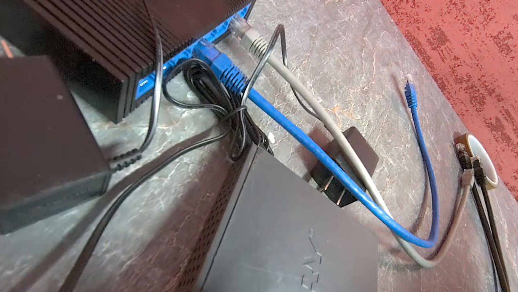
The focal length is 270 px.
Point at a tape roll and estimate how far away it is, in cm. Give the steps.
Location: (466, 139)
Edges: (463, 134), (497, 186)
Apparent span = √((497 − 463)² + (186 − 134)²) = 62 px
Real span ≈ 9.6 cm
Depth = focal length × real span / apparent span = 270 × 9.6 / 62 = 41.8 cm
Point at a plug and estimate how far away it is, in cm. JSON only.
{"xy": [330, 186], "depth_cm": 19.2}
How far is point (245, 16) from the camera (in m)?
0.209
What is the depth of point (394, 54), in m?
0.431
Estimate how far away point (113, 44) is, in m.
0.115
